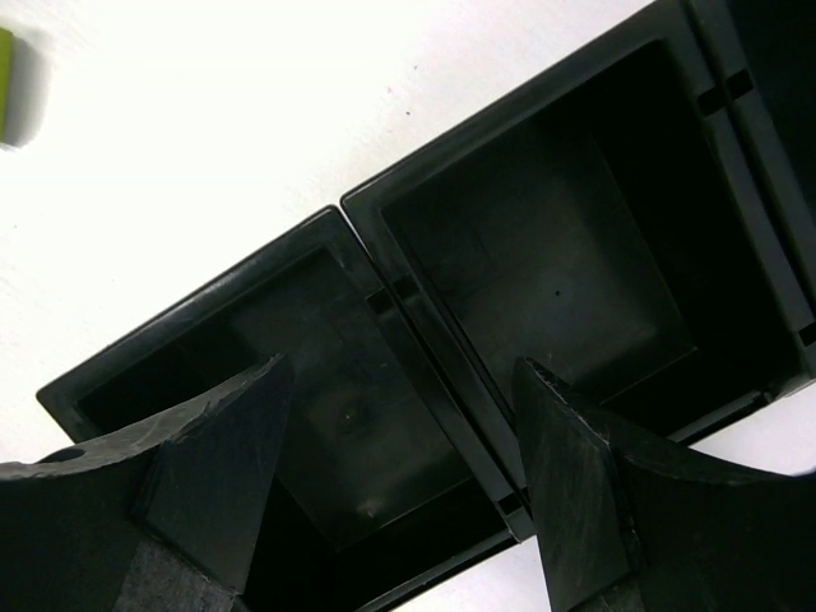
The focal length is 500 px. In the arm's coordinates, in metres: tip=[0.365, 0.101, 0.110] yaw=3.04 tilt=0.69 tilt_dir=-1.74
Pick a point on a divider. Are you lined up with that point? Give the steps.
Divider: at (421, 370)
Where the gripper would land, going straight down: (399, 346)
Offset right in the picture ≈ 0.008 m
Offset up in the picture ≈ -0.009 m
Picture right, in the arm's axes = (cos(yaw), sin(yaw)) = (cos(3.04), sin(3.04)) = (-0.995, 0.101)
Picture up, in the arm's axes = (-sin(yaw), cos(yaw)) = (-0.101, -0.995)
Move = offset right * picture right + offset up * picture up = 0.008 * (-0.995, 0.101) + (-0.009) * (-0.101, -0.995) = (-0.007, 0.010) m
Target = tip + move = (0.365, 0.101) + (-0.007, 0.010) = (0.358, 0.111) m
Distance to move = sqrt((-0.007)^2 + 0.010^2) = 0.012 m
Lined up (within 0.02 m)? 0.012 < 0.02, so yes
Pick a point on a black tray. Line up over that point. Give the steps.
Black tray: at (193, 313)
Where the gripper would land, going straight down: (399, 346)
Offset right in the picture ≈ -0.066 m
Offset up in the picture ≈ 0.013 m
Picture right, in the arm's axes = (cos(yaw), sin(yaw)) = (cos(3.04), sin(3.04)) = (-0.995, 0.101)
Picture up, in the arm's axes = (-sin(yaw), cos(yaw)) = (-0.101, -0.995)
Move = offset right * picture right + offset up * picture up = -0.066 * (-0.995, 0.101) + 0.013 * (-0.101, -0.995) = (0.064, -0.020) m
Target = tip + move = (0.365, 0.101) + (0.064, -0.020) = (0.429, 0.081) m
Distance to move = sqrt(0.064^2 + (-0.020)^2) = 0.067 m
Lined up before moving (within 0.02 m)? 0.067 >= 0.02, so no
